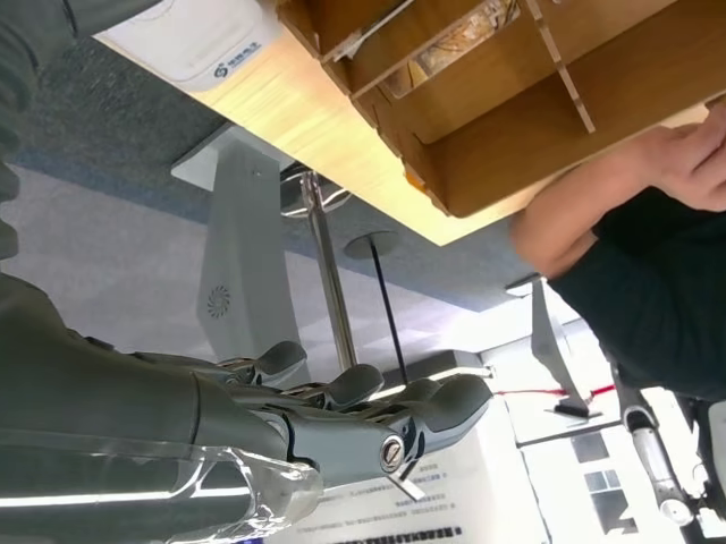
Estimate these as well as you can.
**For this image, is the camera closer to the point at [670, 102] or not, when compared with the point at [225, 312]?
Options: No | Yes**
Yes

**For this image, is the camera closer to the point at [626, 76] or not, when compared with the point at [664, 269]?
Options: Yes | No**
Yes

**For this image, is the camera closer to the point at [386, 59] or not, when compared with the point at [725, 450]?
Options: No | Yes**
Yes

